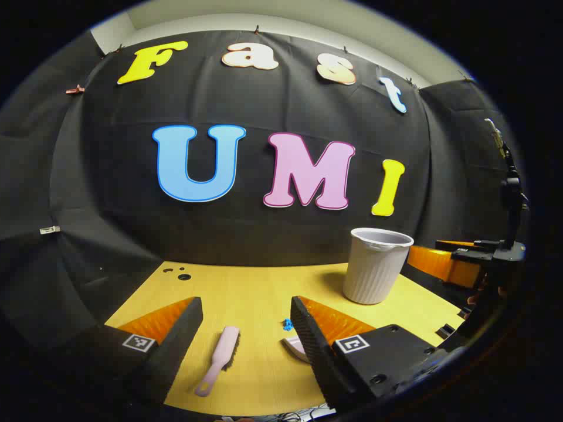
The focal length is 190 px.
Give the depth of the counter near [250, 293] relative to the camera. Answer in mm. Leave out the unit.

558

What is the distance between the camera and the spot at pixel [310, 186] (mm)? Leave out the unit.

677

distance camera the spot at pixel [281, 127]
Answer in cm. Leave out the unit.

60.4

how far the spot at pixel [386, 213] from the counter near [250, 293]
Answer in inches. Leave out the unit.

27.4

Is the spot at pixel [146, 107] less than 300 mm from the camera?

No

